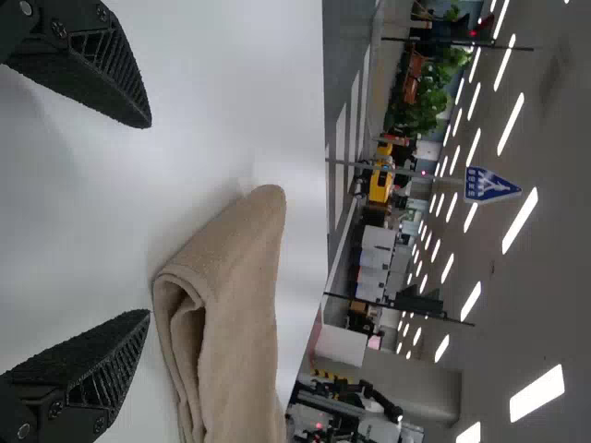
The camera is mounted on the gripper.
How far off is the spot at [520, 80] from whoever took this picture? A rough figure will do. 638 cm
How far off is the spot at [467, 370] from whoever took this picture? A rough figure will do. 611 cm
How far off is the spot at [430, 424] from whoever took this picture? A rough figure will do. 617 cm
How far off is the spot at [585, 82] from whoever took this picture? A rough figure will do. 402 cm
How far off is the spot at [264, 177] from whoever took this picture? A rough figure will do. 45 cm
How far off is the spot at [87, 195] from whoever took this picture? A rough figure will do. 20 cm
